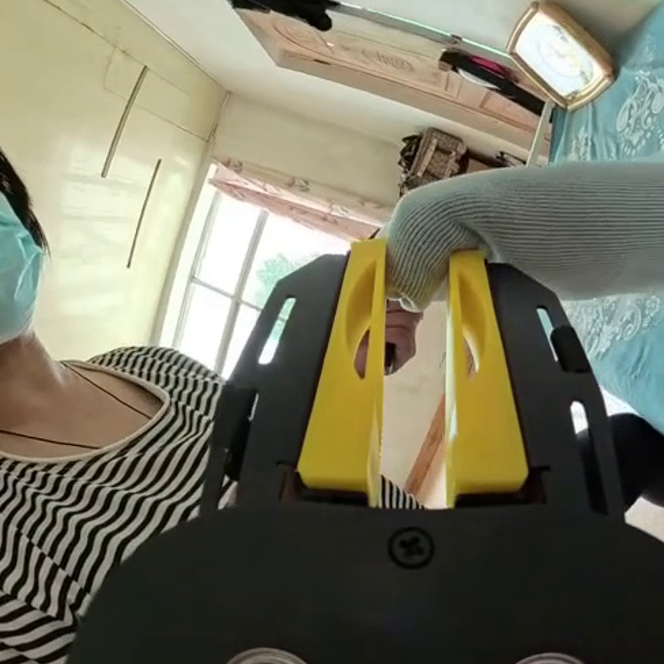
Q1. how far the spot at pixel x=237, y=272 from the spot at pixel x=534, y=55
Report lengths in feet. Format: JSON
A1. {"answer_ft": 13.2}

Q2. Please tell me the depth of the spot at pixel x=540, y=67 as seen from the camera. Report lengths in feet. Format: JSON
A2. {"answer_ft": 3.7}

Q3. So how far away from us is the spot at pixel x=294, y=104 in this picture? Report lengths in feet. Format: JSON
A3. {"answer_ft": 11.5}

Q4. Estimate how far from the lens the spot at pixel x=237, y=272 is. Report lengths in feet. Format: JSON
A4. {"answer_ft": 15.1}

